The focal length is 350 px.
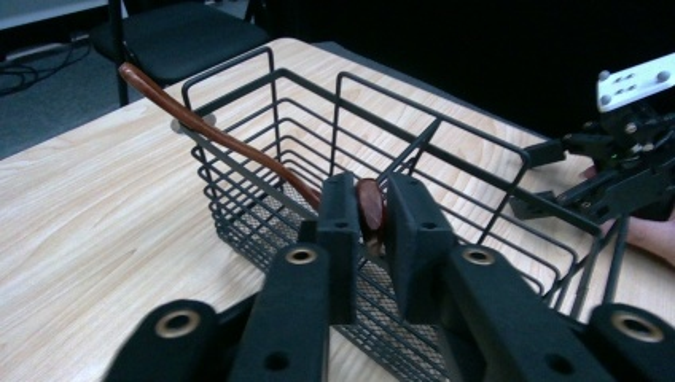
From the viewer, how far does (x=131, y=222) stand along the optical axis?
29.5 centimetres

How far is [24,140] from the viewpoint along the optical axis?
4.038 ft

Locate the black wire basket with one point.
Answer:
(478, 171)

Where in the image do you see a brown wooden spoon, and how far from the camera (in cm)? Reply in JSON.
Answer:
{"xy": [368, 209], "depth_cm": 9.5}

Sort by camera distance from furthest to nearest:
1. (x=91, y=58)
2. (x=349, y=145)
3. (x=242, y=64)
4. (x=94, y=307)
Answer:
(x=91, y=58) > (x=242, y=64) > (x=349, y=145) > (x=94, y=307)

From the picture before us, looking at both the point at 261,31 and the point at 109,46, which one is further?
the point at 261,31

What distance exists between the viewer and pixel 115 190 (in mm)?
318

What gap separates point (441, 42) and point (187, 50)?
2.886 ft

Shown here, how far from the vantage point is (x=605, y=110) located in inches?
9.91

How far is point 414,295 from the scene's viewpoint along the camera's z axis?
0.081 m

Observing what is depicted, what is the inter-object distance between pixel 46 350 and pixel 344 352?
0.633ft

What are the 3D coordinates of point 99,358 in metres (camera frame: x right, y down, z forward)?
(-0.153, 0.108, 0.220)

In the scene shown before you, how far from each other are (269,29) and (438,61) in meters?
0.654

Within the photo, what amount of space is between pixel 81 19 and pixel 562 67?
6.981 feet

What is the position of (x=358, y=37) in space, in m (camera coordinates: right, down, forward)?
(0.091, -0.661, 1.478)

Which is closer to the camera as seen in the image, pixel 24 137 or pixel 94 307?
pixel 94 307

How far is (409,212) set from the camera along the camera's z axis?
0.083m

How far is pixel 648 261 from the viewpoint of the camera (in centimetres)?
29.7

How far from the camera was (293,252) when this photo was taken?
2.82 inches
